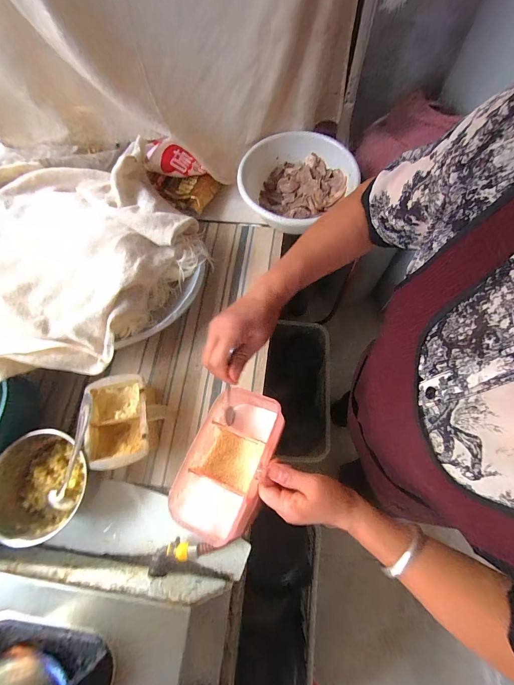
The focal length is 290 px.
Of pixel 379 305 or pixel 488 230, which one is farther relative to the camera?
pixel 379 305

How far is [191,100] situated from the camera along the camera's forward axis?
1.899 feet

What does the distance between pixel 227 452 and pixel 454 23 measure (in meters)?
1.278

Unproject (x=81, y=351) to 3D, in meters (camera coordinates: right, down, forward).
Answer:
(-0.297, 0.016, 0.511)

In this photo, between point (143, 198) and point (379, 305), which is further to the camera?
point (379, 305)

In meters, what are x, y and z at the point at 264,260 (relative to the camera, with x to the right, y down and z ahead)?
(0.019, -0.189, 0.668)

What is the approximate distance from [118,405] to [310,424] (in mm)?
612

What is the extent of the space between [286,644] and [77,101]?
1.328 m

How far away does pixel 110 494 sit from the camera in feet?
1.759

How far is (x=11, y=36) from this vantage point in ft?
1.804

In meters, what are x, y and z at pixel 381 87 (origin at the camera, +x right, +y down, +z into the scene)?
(0.385, -0.785, 0.869)

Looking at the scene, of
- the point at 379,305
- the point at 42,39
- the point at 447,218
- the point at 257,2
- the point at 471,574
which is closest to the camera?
the point at 447,218

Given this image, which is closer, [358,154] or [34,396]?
[34,396]

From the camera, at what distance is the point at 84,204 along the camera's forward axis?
1.911 ft

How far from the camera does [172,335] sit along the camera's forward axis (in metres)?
0.598

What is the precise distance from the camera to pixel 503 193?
193mm

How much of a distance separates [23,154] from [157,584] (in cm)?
87.6

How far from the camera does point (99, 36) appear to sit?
19.89 inches

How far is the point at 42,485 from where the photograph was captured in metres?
0.496

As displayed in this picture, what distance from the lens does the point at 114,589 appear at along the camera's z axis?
0.398m

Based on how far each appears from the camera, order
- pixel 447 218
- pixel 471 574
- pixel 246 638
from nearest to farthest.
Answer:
pixel 447 218
pixel 471 574
pixel 246 638

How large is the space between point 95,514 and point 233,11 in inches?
34.65

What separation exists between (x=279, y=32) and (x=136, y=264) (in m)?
0.464
